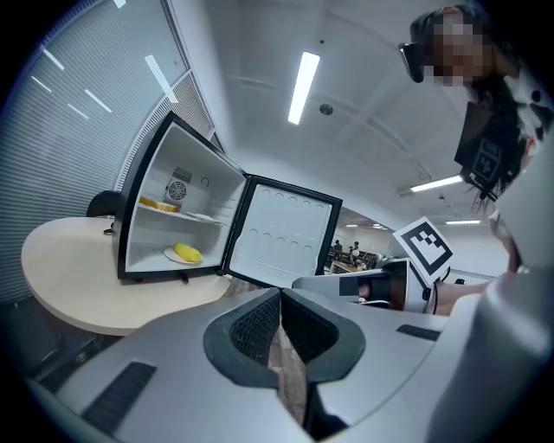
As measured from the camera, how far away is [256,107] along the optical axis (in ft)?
7.628

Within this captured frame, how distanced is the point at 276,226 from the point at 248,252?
159 millimetres

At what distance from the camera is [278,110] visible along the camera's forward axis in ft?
7.548

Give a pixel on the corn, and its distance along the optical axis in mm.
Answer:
[186, 253], 415 mm

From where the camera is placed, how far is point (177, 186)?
0.461m

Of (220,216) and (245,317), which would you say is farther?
(220,216)

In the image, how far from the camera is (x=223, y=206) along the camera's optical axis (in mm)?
576

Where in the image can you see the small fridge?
(142, 215)

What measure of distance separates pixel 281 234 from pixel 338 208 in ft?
0.831

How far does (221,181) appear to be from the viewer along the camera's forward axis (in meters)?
0.606

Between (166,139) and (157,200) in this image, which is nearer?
(166,139)

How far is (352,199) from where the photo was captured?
3134 mm

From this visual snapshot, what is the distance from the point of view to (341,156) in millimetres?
3008

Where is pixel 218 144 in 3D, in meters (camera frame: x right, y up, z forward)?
(-1.242, 1.629, 2.346)

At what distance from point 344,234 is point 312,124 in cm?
348.9

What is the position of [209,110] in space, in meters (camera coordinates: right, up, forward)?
(-1.029, 1.688, 1.475)

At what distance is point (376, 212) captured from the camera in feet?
10.507

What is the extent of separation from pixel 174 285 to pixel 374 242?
491.0 centimetres

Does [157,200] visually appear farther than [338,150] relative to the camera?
No
